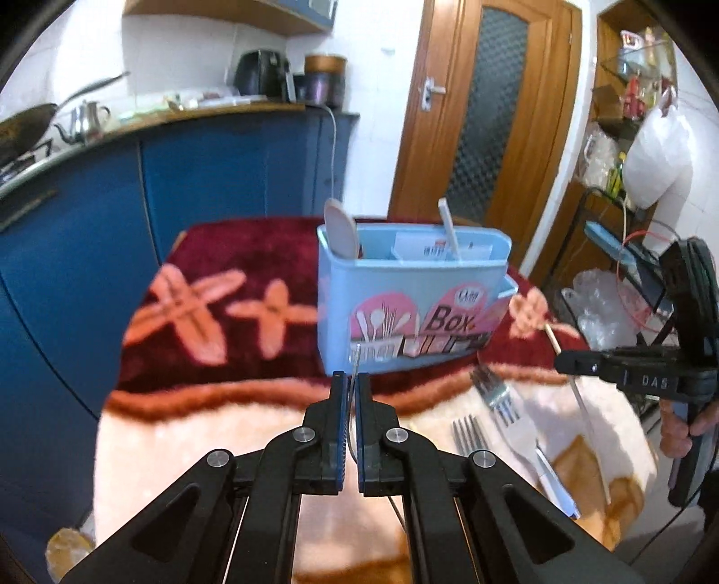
closer to camera: the spot at x=128, y=293 or the white stick located at x=448, y=228? Reply in plain English. (Use 'absent' if it's out of view.) Answer: In the comparison between the spot at x=128, y=293 and the white stick located at x=448, y=228, the closer to the camera is the white stick located at x=448, y=228.
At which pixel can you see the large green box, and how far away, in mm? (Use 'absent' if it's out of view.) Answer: absent
I want to know how far the spot at x=426, y=192 is from the camera. Measure in mm. Reply in plain English. Answer: Relative to the camera, the spot at x=426, y=192 sits at a depth of 1354 mm.
The spoon located at x=340, y=228 is how far from the camera in mm? Reply in plain English. (Use 'absent' if it's out of view.) Answer: The z-distance from the camera to the spoon located at x=340, y=228 is 157 mm.
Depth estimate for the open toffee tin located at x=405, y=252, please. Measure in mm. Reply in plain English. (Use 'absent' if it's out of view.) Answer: absent
